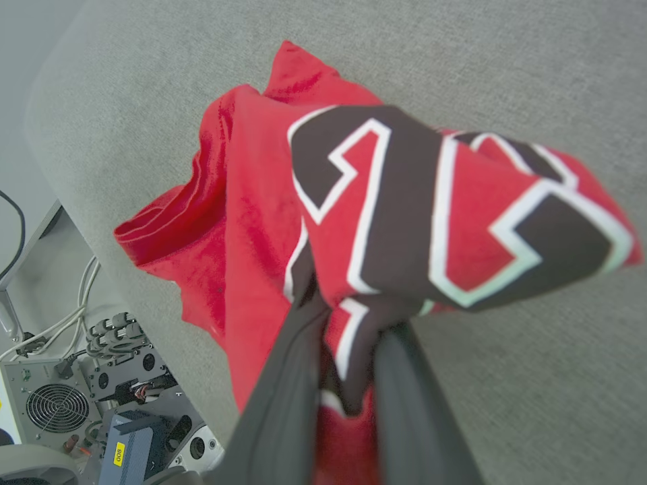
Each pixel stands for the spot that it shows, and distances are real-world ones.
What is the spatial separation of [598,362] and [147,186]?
1.052 feet

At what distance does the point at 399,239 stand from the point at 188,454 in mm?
540

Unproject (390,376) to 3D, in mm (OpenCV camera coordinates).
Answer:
(13, 26, 63)

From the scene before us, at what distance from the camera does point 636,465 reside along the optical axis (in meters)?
0.116

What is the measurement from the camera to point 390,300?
0.068 m

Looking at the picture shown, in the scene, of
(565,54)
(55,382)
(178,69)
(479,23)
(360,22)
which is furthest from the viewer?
(55,382)

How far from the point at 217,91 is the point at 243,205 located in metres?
0.163

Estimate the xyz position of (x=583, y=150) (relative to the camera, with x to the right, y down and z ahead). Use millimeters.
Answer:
(121, -43, 145)

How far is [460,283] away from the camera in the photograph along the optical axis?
0.060 meters

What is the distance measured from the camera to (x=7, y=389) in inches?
23.36

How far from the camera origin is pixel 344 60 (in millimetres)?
216

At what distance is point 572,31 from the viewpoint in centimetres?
16.0

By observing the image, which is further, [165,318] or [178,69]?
[178,69]

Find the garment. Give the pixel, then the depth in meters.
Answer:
(397, 208), 0.066 meters

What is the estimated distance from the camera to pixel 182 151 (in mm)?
268

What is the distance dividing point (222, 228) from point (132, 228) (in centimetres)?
4.9

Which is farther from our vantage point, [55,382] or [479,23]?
[55,382]

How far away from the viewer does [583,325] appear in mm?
132
